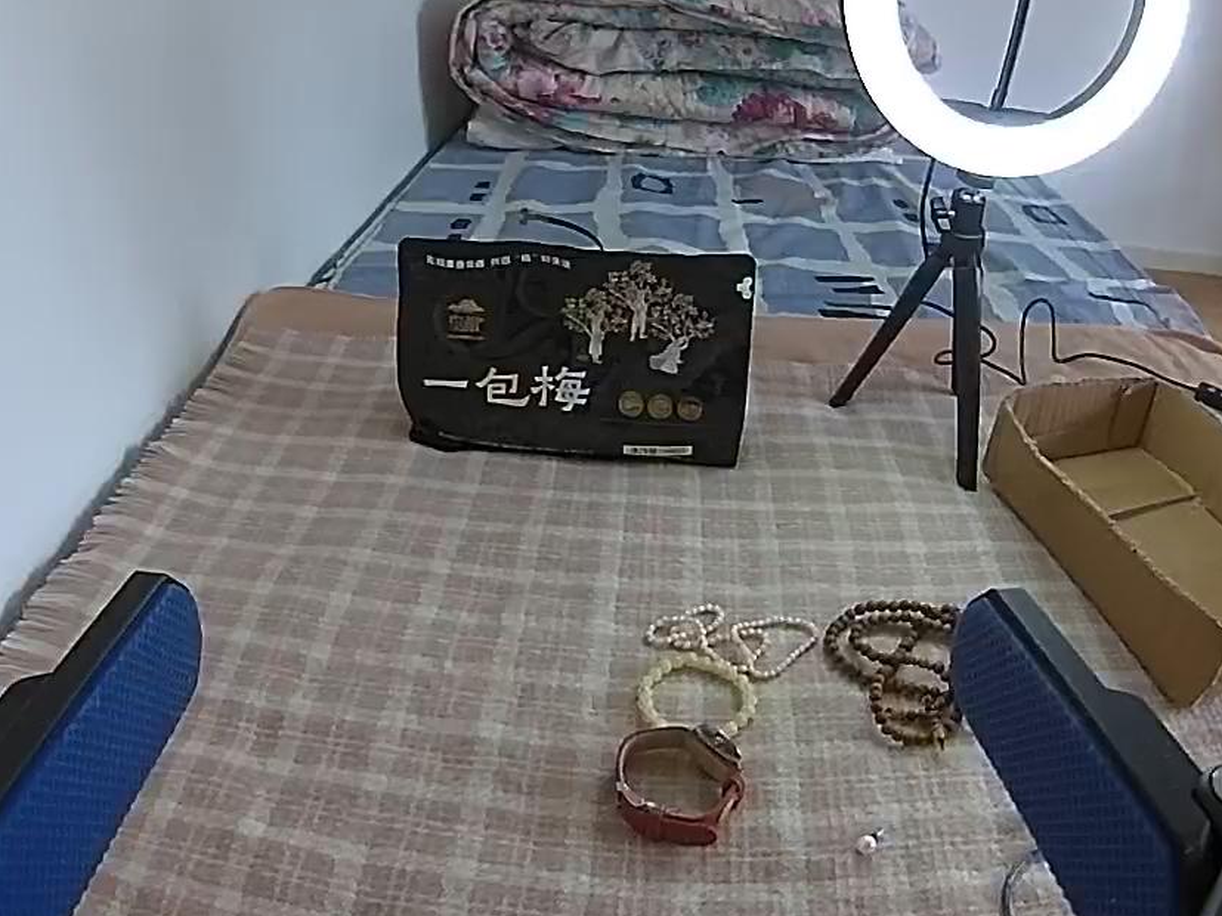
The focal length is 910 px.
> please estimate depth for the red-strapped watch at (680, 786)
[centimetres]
38 centimetres
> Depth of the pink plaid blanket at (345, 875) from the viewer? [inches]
13 inches
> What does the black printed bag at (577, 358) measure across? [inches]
6 inches
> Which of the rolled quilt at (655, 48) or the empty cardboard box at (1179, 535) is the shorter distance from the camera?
the empty cardboard box
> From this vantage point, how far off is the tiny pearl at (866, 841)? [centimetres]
34 centimetres
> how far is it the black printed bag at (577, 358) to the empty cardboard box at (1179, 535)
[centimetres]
44 centimetres
